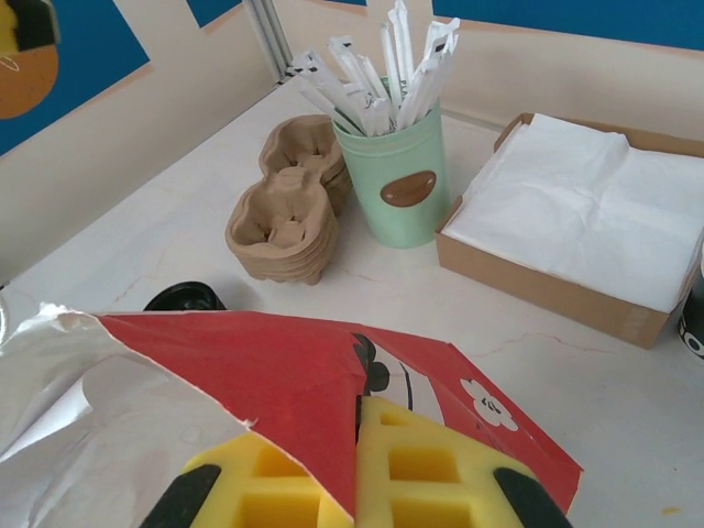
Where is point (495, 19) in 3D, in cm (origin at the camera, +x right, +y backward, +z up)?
(17.3, -50.9, 29.1)

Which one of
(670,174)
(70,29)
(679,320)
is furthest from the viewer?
(70,29)

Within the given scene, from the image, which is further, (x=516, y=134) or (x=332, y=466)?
(x=516, y=134)

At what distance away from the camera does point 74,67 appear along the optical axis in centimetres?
65.6

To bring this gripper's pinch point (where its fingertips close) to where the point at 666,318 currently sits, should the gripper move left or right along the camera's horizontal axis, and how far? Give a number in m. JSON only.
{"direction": "right", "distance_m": 0.241}

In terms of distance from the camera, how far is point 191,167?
2.378 ft

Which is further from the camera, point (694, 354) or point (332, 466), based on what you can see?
point (694, 354)

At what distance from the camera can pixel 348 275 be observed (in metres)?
0.499

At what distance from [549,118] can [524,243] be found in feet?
0.595

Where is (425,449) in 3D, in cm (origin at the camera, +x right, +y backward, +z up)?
(1.2, -7.0, -3.0)

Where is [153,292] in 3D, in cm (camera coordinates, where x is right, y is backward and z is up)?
(-25.7, -56.4, -3.7)

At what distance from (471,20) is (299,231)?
1.117 feet

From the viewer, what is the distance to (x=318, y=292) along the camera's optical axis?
49.5 cm

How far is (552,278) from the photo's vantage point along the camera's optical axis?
1.234 feet

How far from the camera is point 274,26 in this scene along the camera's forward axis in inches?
32.63

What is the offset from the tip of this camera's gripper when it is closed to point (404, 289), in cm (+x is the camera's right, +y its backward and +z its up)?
(5.7, -37.3, 0.6)

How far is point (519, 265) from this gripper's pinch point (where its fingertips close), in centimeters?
33.5

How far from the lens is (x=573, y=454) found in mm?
333

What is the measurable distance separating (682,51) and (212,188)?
1.956 ft

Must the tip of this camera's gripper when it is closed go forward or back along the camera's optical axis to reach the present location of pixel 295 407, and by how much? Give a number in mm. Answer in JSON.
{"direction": "back", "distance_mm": 25}

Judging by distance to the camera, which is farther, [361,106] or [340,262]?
[340,262]

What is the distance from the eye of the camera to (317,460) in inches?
2.42

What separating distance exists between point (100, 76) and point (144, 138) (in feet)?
0.399

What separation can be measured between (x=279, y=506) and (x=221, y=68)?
895 millimetres

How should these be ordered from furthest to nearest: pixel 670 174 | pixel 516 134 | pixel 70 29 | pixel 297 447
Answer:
pixel 70 29
pixel 516 134
pixel 670 174
pixel 297 447

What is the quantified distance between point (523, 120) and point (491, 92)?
10.2cm

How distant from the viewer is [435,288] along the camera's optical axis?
0.458 metres
